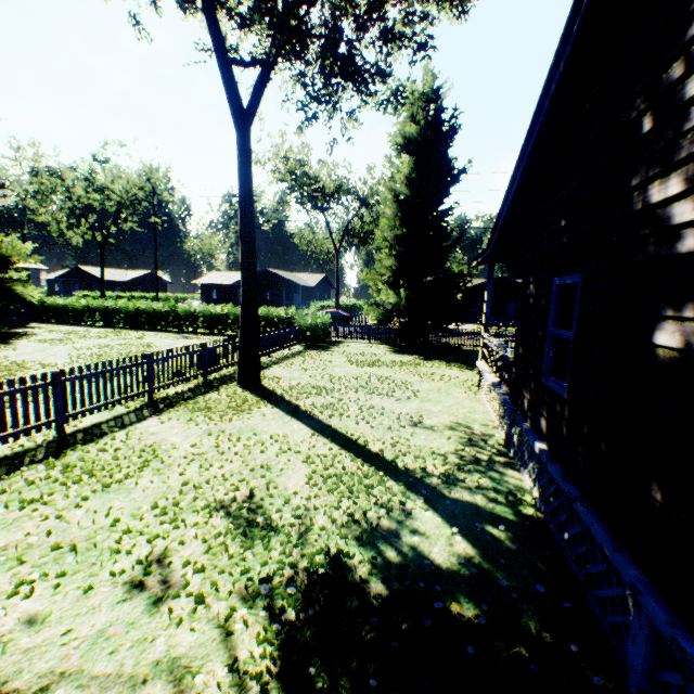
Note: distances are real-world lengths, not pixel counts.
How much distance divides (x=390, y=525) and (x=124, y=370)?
7.82 m

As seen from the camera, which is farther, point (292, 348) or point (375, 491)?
point (292, 348)

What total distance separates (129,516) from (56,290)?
9037 centimetres

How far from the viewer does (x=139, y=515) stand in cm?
487

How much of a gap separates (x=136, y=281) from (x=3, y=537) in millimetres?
75172

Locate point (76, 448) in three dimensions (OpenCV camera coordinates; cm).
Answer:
(-529, 198, 679)

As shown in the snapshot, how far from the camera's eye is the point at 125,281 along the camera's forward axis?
2559 inches

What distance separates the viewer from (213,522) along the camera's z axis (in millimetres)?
4812

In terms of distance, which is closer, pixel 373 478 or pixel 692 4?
pixel 692 4

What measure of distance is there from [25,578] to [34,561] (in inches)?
10.8

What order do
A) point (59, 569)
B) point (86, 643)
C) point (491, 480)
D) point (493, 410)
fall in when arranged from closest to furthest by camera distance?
point (86, 643), point (59, 569), point (491, 480), point (493, 410)

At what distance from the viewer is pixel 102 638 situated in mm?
3164

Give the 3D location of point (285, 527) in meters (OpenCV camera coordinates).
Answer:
(-0.83, 2.44, 4.68)

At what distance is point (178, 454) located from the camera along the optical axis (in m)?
6.73

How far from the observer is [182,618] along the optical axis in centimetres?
335

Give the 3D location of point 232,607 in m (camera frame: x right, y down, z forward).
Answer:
(-1.15, 2.62, 3.48)

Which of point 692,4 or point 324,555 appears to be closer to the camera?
point 692,4

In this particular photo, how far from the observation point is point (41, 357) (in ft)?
50.2

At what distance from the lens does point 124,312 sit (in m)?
27.6

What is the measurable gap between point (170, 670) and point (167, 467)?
378 centimetres

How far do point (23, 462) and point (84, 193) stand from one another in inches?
2042

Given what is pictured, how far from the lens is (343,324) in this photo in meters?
25.0

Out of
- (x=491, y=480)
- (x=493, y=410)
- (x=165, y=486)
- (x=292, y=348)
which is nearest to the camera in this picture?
(x=165, y=486)
